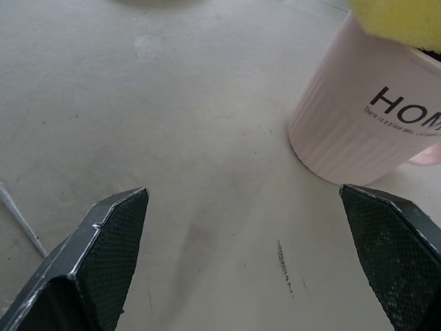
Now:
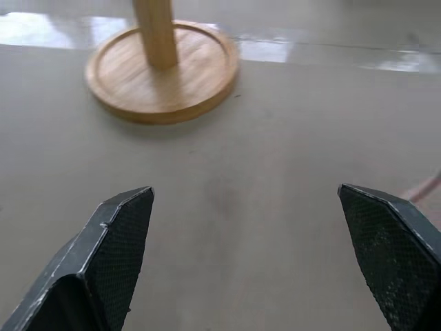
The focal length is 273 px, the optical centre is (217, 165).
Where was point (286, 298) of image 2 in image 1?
[138, 105]
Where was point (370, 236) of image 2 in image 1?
on the gripper
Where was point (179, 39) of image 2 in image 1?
out of view
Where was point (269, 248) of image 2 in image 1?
[147, 79]
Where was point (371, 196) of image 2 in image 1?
on the gripper
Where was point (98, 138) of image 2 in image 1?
out of view
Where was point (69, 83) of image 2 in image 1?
out of view
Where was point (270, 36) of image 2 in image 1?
out of view
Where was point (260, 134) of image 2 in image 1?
[190, 18]
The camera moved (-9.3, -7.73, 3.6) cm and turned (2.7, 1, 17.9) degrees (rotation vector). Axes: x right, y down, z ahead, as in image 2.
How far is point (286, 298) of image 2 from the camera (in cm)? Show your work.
Match in image 1: (138, 105)
Lens distortion: small
Corrected for the turn = (138, 105) rotated by (-2.7, -1, -17.9) degrees = (121, 146)
Shift in x = 121 - 286 = -165 px
Pixels from centre = 121 - 217 = -96 px
Depth = (focal length * move right - pixels from centre * move ahead) / shift = (273 * (-9.3) - (-96) * 3.6) / (-165) = (-2538.9 - (-345.6)) / (-165) = -2193.3 / (-165) = 13.3 cm
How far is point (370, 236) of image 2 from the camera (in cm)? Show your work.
Match in image 1: it moves with the camera, so can't triangulate
Depth by eye ≈ 8.1 cm
